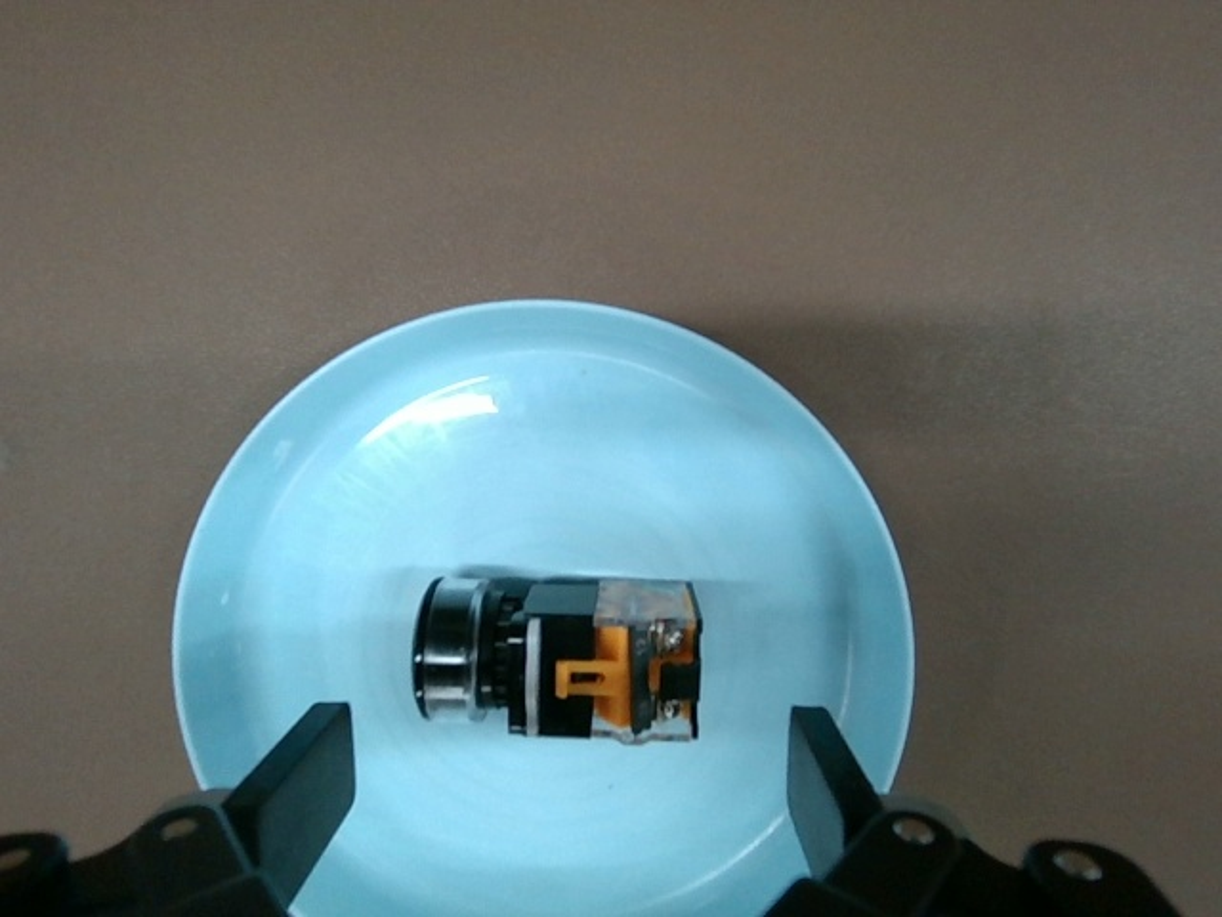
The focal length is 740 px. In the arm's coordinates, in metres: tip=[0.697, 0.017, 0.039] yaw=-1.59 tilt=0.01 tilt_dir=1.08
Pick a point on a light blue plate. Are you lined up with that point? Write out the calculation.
Light blue plate: at (506, 438)
Spot straight below the gripper: (571, 741)
Offset right in the picture: about -0.015 m
Offset up in the picture: about 0.068 m
Picture right, in the arm's axes = (cos(yaw), sin(yaw)) = (cos(-1.59), sin(-1.59)) = (-0.019, -1.000)
Picture up, in the arm's axes = (-sin(yaw), cos(yaw)) = (1.000, -0.019)
Move = offset right * picture right + offset up * picture up = -0.015 * (-0.019, -1.000) + 0.068 * (1.000, -0.019) = (0.068, 0.014) m
Goal = tip + move = (0.697, 0.017) + (0.068, 0.014) = (0.765, 0.031) m
Distance to move = sqrt(0.068^2 + 0.014^2) = 0.069 m
Lined up (within 0.02 m)? 0.069 >= 0.02, so no
